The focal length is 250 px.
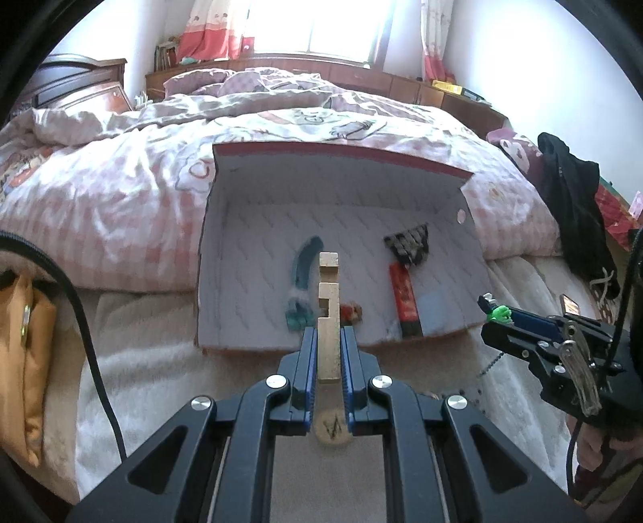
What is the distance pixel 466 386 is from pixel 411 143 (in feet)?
1.204

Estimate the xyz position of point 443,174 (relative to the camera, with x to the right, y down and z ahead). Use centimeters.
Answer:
(13.0, -10.6, 23.8)

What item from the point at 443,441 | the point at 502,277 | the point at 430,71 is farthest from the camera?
the point at 430,71

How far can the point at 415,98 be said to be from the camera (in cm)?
192.8

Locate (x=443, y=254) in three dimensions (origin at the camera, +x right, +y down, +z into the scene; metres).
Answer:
(0.149, -0.020, 0.290)

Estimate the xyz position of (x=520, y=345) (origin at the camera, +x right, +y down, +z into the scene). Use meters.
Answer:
(0.122, 0.047, 0.115)

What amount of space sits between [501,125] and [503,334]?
7.948 ft

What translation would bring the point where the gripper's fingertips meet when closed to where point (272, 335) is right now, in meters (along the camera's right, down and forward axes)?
(-0.050, 0.025, 0.085)

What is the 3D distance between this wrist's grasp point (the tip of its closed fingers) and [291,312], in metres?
0.096

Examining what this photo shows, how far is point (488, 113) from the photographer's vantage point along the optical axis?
1.543m

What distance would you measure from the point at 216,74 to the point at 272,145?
105.0 cm

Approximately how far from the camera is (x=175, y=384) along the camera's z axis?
17.2 centimetres

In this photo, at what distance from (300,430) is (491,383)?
246mm

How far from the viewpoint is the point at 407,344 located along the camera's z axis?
0.764ft

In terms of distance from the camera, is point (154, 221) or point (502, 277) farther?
point (502, 277)

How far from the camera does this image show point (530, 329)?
136 mm

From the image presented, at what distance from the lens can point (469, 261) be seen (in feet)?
0.849

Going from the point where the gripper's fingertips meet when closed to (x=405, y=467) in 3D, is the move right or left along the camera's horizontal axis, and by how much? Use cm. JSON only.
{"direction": "right", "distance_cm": 1.9}

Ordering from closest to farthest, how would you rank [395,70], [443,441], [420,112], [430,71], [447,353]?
[443,441] → [447,353] → [420,112] → [430,71] → [395,70]

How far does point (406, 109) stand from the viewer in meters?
0.938

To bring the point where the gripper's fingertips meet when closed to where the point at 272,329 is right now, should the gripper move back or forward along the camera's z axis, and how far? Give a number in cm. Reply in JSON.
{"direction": "forward", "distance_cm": 8.7}

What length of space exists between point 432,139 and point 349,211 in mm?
267

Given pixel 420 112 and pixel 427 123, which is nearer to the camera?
pixel 427 123

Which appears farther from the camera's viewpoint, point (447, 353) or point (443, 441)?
point (447, 353)

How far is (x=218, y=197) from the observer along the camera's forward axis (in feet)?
0.730

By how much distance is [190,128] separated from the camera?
13.04 inches

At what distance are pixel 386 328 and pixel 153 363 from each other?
231 mm
